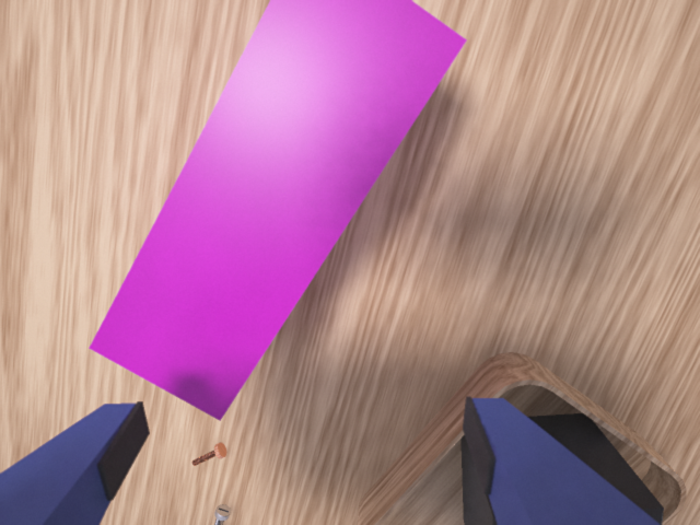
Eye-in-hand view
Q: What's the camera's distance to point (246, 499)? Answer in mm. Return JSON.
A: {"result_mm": 226}
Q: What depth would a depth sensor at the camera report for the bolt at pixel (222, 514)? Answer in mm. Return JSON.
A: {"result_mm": 221}
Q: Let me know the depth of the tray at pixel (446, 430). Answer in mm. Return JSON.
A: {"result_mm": 194}
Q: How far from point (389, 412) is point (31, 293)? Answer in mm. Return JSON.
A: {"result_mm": 171}
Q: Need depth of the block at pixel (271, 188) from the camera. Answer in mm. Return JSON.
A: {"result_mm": 116}
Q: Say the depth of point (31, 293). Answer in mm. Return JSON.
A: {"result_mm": 200}
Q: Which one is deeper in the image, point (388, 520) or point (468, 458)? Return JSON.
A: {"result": "point (388, 520)"}
